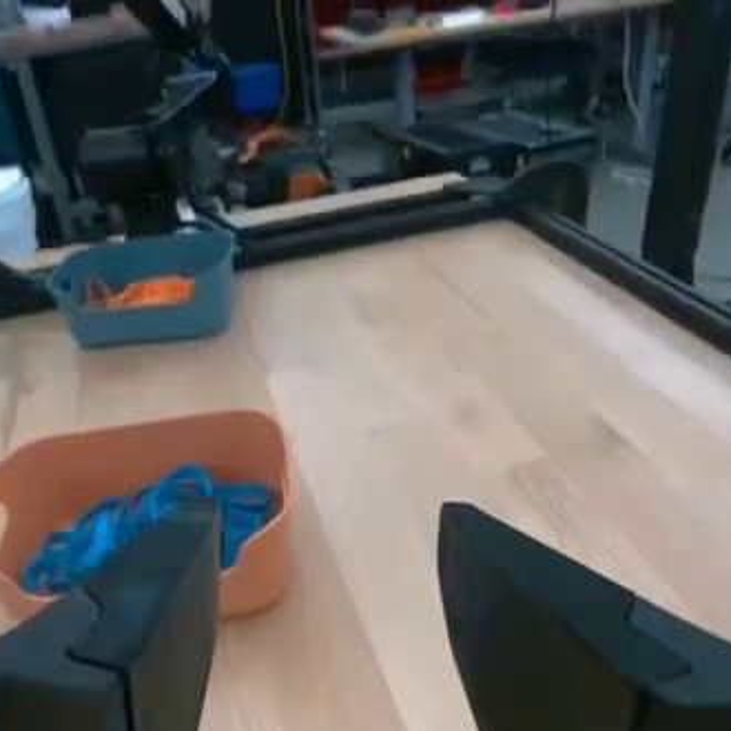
I'd like to know the width of the small blue basket at pixel 193,255. Report lengths in inches. Number only.
Answer:
5.9
Depth-wise, which is further back, the small blue basket at pixel 193,255 or the orange basket at pixel 76,468?
Answer:
small blue basket
